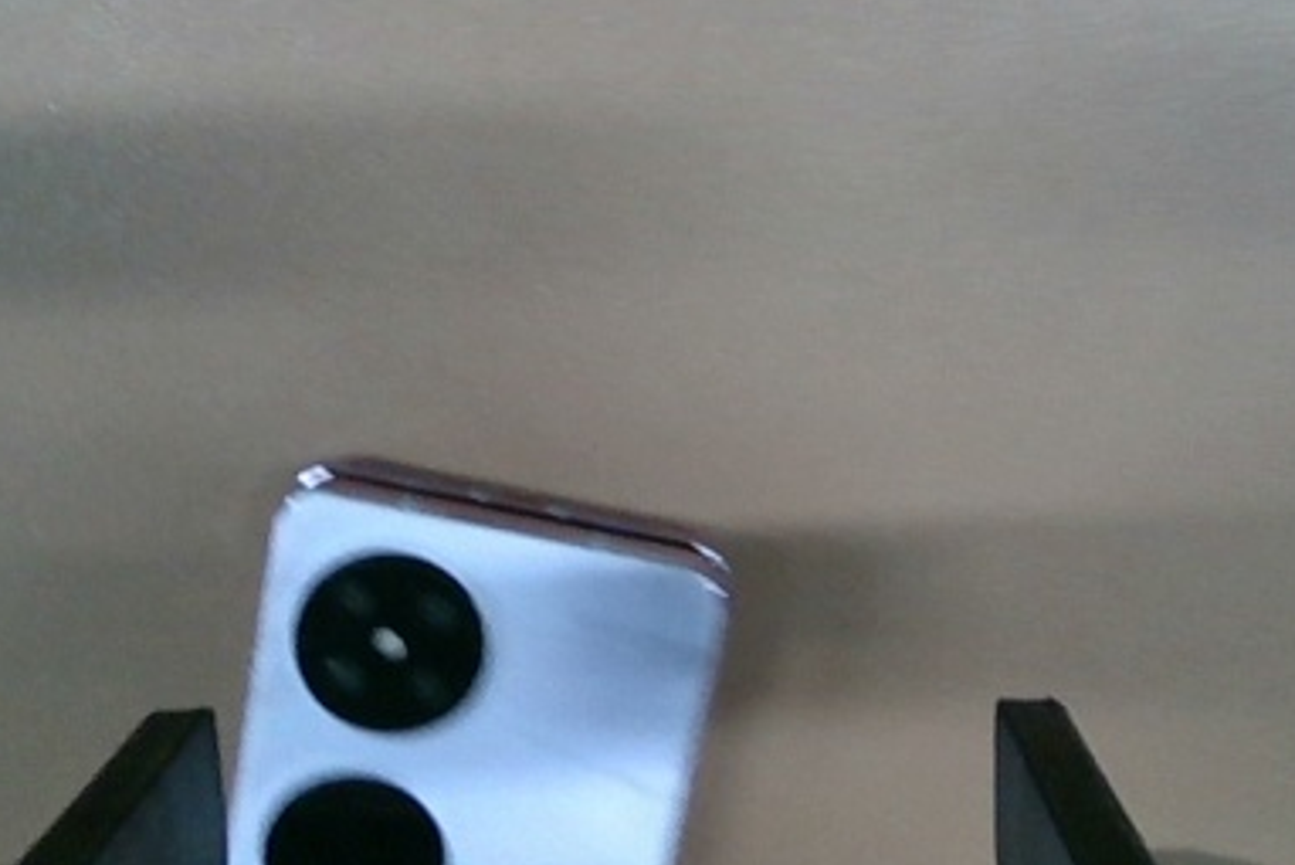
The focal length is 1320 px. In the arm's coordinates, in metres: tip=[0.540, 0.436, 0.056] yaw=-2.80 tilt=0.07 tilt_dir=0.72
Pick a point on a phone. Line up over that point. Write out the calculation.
Phone: at (479, 659)
Where the gripper would land: (641, 598)
Error right in the image ≈ -0.025 m
Error up in the image ≈ -0.010 m
Image right, in the arm's axes = (cos(yaw), sin(yaw)) = (cos(-2.80), sin(-2.80)) = (-0.942, -0.335)
Image up, in the arm's axes = (-sin(yaw), cos(yaw)) = (0.335, -0.942)
Move = error right * image right + error up * image up = -0.025 * (-0.942, -0.335) + (-0.010) * (0.335, -0.942) = (0.020, 0.018) m
Target = tip + move = (0.540, 0.436) + (0.020, 0.018) = (0.560, 0.454) m
Length of the move = sqrt(0.020^2 + 0.018^2) = 0.027 m
Lined up already (within 0.02 m)? 0.027 >= 0.02, so no
